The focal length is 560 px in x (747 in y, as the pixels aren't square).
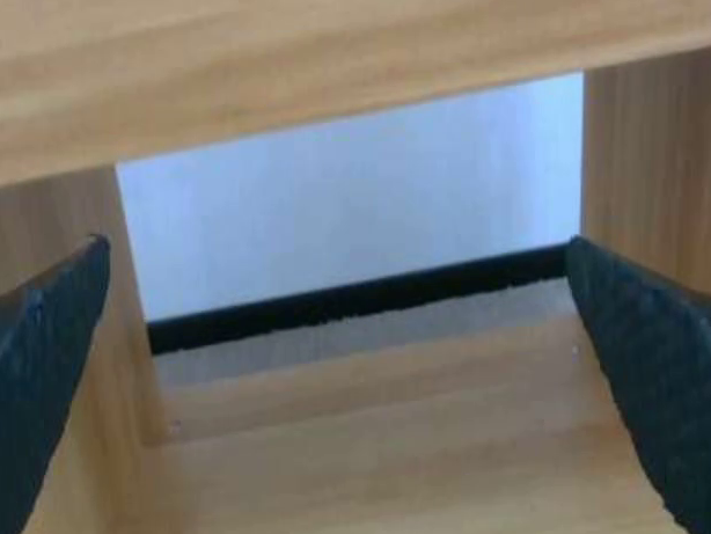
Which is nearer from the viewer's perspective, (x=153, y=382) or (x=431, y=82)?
(x=431, y=82)

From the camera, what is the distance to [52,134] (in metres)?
0.258

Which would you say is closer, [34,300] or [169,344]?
[34,300]

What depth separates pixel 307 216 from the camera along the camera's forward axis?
3.225 ft

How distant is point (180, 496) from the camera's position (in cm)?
56.8

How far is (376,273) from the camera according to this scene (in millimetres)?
1028

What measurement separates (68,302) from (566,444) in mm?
549

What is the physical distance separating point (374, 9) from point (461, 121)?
73.3cm

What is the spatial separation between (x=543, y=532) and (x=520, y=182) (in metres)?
0.599

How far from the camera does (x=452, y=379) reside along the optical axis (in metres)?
0.672

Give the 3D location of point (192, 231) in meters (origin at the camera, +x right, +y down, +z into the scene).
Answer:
(-0.287, -0.048, 0.967)

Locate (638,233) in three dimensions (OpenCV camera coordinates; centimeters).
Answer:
(28.5, -2.6, 60.0)

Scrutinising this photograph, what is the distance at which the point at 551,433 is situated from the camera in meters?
0.585

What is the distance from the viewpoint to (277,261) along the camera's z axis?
1001 millimetres

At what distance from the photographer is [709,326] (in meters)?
0.095

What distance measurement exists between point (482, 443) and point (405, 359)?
15.4cm

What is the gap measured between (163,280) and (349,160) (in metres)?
0.370

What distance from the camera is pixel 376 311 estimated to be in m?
1.038

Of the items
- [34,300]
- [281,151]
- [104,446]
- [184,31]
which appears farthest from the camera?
[281,151]

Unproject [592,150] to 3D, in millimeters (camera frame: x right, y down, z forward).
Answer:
(270, -102, 677)

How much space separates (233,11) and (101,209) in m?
0.400

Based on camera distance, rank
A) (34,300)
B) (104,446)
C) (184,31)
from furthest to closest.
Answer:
1. (104,446)
2. (184,31)
3. (34,300)

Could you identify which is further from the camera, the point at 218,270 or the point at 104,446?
the point at 218,270
